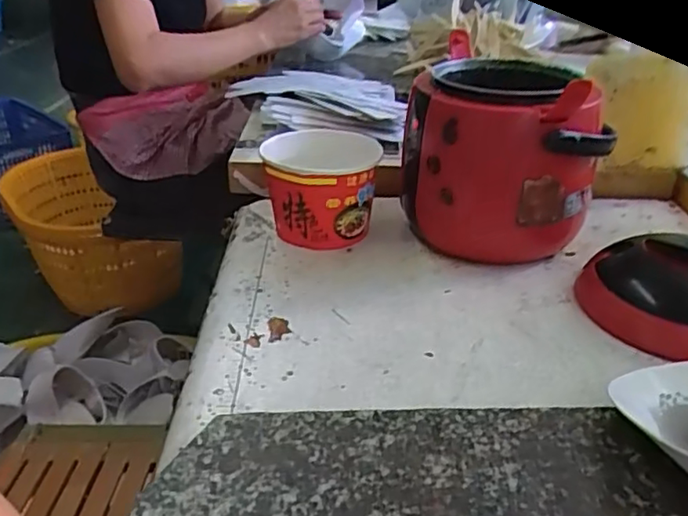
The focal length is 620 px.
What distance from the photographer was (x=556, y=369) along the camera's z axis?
0.459 meters

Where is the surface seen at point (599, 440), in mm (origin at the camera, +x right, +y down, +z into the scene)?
(155, 110, 377)

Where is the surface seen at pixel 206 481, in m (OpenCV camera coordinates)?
(-0.078, 0.126, 0.352)

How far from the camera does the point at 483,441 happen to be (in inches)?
14.74

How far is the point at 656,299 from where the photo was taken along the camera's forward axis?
19.45 inches

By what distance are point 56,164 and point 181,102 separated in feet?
2.970

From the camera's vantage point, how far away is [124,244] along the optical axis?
148.0 centimetres

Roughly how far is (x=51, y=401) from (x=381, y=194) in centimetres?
62.3

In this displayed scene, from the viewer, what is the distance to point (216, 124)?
1.122m

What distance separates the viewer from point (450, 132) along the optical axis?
0.538m

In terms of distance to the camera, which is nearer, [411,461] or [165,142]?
[411,461]

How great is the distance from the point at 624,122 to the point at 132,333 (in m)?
0.915

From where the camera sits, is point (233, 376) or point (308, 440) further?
point (233, 376)

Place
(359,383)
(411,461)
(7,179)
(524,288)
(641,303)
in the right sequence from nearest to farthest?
(411,461), (359,383), (641,303), (524,288), (7,179)

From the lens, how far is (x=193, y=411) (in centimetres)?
43.1

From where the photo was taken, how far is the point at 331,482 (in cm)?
35.0

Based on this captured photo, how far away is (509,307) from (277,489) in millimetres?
271

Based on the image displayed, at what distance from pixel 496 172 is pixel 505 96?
0.209ft

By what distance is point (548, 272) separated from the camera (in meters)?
0.581

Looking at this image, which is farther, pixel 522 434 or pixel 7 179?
pixel 7 179

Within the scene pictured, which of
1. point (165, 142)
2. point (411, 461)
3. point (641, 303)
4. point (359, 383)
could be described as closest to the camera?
point (411, 461)

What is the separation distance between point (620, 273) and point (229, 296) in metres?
0.334

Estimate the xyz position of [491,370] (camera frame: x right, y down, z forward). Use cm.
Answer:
(10.9, 8.3, 45.7)
